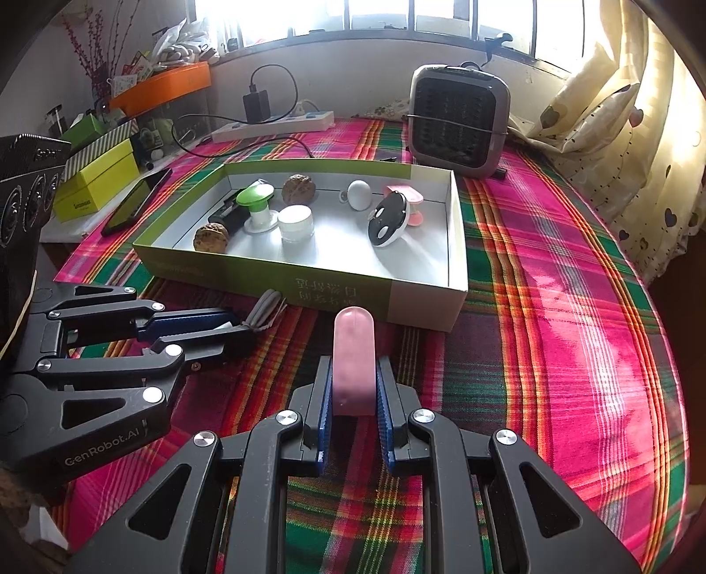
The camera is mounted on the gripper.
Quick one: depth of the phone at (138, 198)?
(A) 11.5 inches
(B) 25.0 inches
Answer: (A)
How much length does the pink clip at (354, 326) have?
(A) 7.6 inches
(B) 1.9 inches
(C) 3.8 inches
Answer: (B)
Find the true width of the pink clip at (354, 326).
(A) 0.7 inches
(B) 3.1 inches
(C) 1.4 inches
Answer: (A)
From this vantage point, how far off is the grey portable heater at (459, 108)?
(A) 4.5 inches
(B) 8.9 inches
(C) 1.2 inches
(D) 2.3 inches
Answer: (B)
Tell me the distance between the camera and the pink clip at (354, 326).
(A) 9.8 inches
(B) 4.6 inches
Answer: (B)
